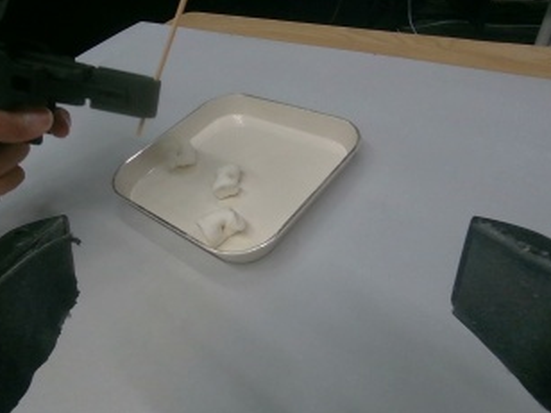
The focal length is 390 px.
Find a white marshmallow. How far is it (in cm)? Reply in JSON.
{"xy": [222, 222], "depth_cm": 25.1}
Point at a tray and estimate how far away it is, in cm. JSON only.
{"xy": [290, 145], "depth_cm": 31.2}
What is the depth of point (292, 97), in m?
0.36
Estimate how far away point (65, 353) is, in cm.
22.3
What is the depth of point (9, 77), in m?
0.21
